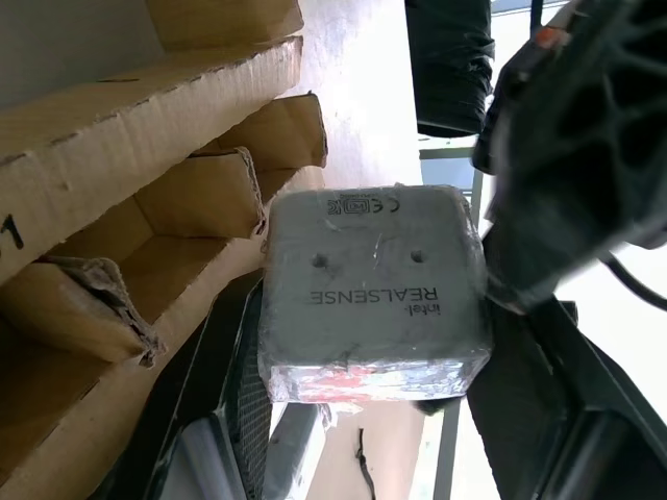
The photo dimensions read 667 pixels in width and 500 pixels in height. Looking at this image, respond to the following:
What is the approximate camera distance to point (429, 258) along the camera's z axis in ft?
0.261

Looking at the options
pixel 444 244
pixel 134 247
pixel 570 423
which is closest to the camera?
pixel 570 423

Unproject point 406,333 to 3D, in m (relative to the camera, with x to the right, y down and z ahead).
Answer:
(0.013, 0.015, 0.072)

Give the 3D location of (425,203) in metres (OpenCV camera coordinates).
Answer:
(0.020, -0.009, 0.088)

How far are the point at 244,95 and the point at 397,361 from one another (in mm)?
88

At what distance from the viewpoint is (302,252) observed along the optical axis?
0.082 m

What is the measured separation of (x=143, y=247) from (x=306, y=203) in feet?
0.202

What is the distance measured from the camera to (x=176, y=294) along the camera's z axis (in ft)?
0.308

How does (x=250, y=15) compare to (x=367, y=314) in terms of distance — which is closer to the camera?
(x=367, y=314)

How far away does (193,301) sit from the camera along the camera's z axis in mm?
99

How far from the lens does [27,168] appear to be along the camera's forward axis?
0.216 ft

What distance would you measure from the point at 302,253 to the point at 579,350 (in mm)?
50

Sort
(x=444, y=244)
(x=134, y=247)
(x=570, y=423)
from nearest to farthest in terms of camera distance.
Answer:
(x=570, y=423) < (x=444, y=244) < (x=134, y=247)

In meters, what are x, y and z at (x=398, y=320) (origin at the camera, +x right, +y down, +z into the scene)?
(0.012, 0.013, 0.073)

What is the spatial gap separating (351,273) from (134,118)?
0.178ft

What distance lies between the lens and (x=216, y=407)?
57mm

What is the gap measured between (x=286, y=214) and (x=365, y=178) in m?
0.266

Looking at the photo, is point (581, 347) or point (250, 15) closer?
point (581, 347)

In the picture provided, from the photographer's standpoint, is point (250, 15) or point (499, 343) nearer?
point (499, 343)

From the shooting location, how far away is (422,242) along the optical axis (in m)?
0.082

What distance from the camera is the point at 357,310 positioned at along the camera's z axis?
74 mm

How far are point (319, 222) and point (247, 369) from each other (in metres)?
0.034

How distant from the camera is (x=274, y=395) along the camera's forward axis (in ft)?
0.268
